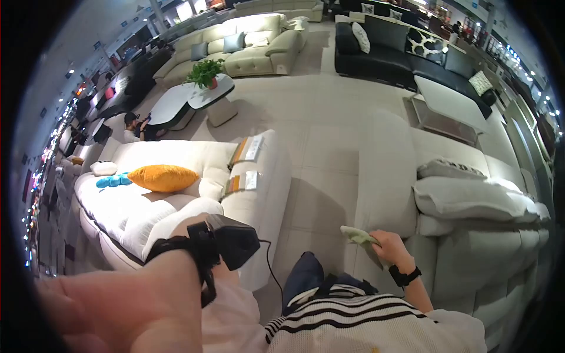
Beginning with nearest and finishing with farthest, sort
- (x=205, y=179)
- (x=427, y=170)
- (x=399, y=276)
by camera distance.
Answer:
(x=399, y=276), (x=427, y=170), (x=205, y=179)

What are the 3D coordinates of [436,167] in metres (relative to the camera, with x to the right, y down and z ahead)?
(0.868, -0.086, 0.840)

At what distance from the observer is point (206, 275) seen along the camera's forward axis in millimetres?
113

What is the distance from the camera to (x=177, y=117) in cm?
185.2

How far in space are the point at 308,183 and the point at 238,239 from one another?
143.8cm

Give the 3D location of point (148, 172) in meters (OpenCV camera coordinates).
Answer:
(-0.887, -0.059, 0.847)

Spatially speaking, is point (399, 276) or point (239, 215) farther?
point (239, 215)

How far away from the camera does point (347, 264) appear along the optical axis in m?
1.31

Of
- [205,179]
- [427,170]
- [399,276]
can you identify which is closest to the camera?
[399,276]

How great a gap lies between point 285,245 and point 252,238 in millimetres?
1368

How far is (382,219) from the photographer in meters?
0.88

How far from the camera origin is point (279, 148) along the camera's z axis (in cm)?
119.1

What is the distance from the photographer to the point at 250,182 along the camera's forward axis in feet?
3.23

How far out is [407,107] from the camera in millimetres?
1848

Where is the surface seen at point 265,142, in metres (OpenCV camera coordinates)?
(-0.171, -0.245, 1.119)

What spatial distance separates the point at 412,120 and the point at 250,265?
7.586 ft

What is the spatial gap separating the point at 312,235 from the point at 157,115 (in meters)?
2.39

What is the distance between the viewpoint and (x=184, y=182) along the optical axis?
105.7cm

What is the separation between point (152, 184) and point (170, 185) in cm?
12.2

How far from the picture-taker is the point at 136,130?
6.428ft

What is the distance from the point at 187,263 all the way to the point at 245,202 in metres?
0.88
